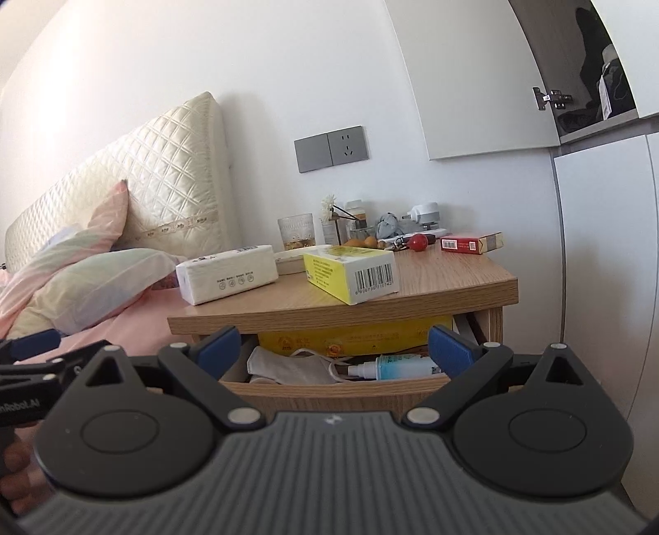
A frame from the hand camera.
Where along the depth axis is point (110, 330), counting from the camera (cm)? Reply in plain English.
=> From the viewpoint of this photo, point (110, 330) is 36.9 cm away.
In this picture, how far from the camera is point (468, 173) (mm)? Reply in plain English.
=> The camera is separated from point (468, 173) by 648 mm.
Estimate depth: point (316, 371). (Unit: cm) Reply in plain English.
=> The range from the camera to point (316, 371) is 37.2 cm.
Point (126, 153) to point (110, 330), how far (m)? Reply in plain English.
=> The distance from point (126, 153) to point (110, 330) is 0.583 m.
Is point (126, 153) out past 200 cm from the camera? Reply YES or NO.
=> NO
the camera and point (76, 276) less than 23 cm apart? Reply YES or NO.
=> NO
